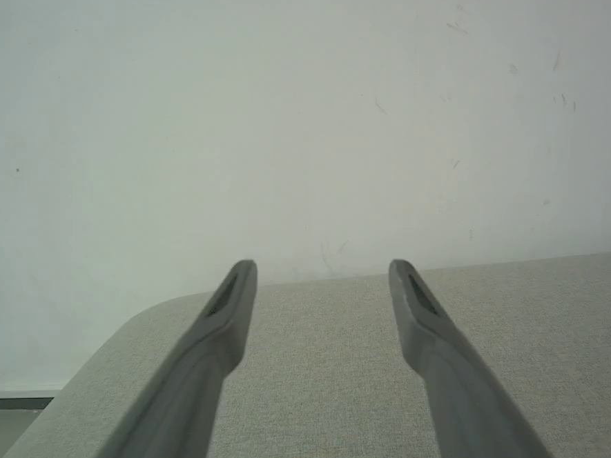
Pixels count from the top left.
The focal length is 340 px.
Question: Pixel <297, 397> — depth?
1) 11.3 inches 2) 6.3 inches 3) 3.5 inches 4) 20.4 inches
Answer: 1) 11.3 inches

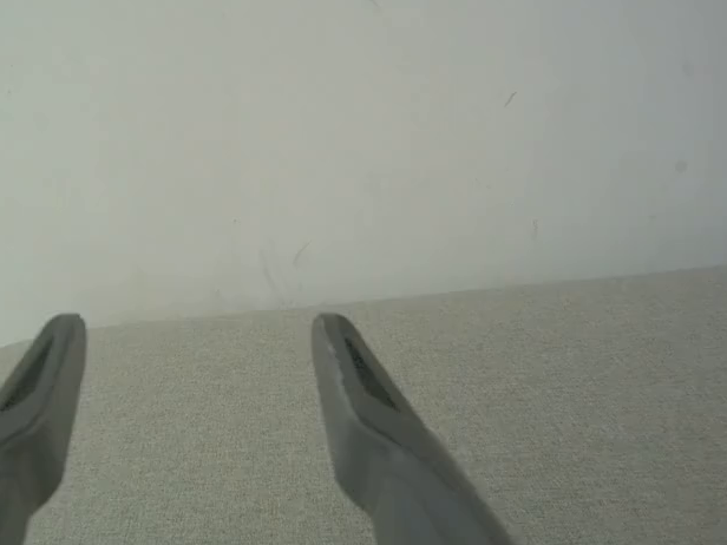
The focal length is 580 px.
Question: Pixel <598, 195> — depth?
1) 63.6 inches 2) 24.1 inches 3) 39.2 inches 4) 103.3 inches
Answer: 2) 24.1 inches

